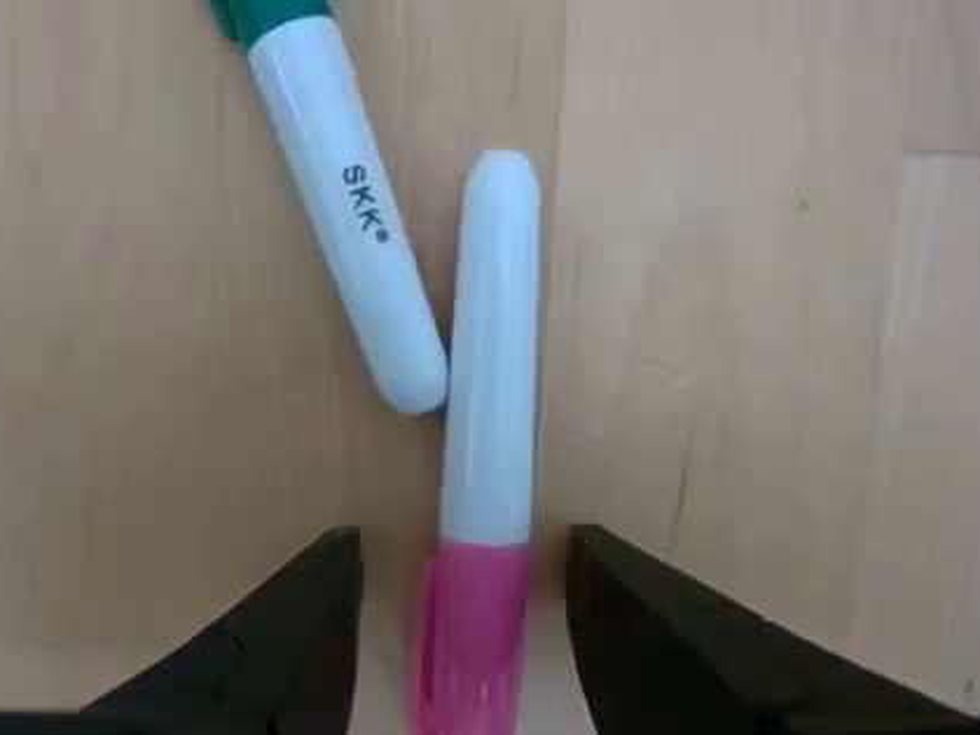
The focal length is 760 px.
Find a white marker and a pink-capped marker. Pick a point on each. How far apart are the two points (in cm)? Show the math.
White marker: pixel (288, 33), depth ≈ 9.1 cm
Pink-capped marker: pixel (475, 581), depth ≈ 9.6 cm
Difference across the image ≈ 7.1 cm
Depth difference = 9.6 - 9.1 = 0.5 cm
Distance = √(difference across the image² + depth difference²) = √(7.1² + 0.5²) = 7.1 cm
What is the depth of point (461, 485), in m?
0.096
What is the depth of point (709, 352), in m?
0.100
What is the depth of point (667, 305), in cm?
9.9
